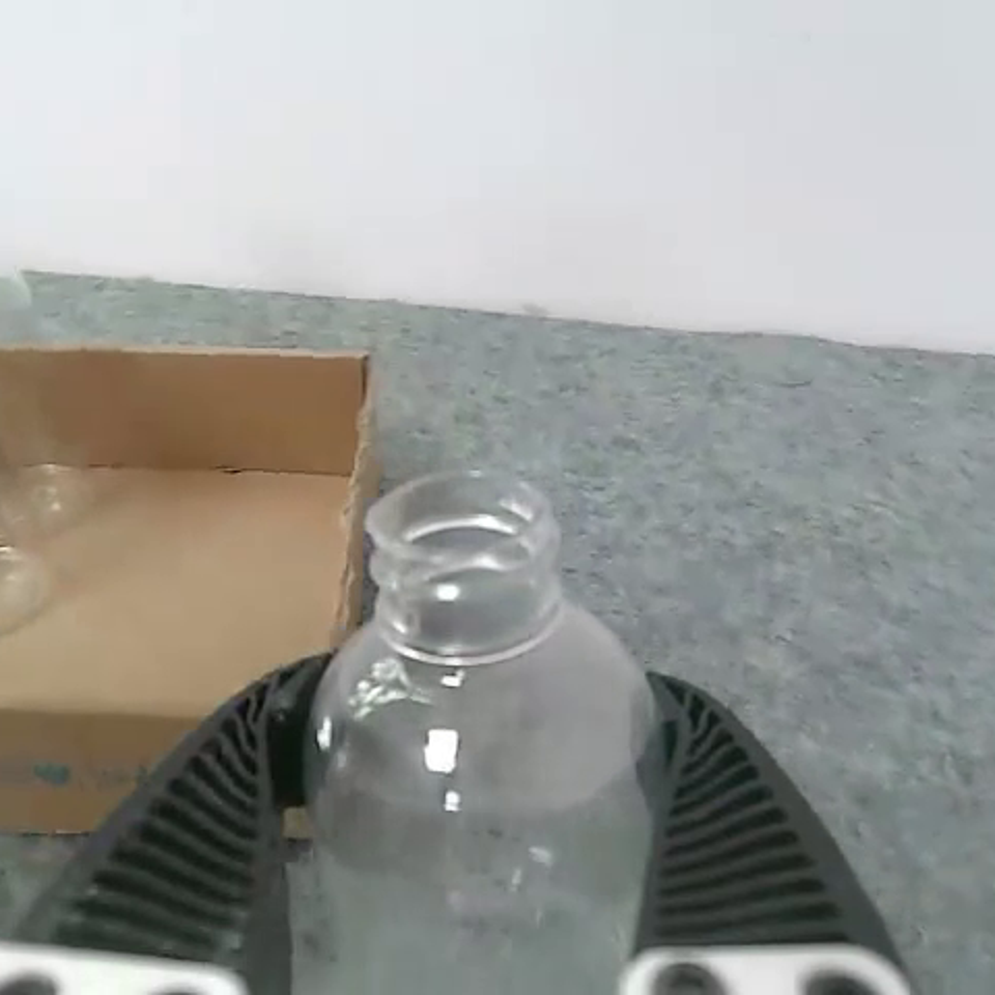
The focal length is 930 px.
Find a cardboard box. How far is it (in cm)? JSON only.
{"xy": [210, 564], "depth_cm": 33.8}
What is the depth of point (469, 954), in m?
0.112
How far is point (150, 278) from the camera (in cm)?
52.5
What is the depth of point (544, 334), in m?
0.428
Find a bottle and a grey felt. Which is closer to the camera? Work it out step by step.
Bottle: at (486, 765), depth ≈ 10.5 cm
Grey felt: at (882, 548), depth ≈ 33.2 cm
Depths: 10.5 < 33.2
Answer: bottle
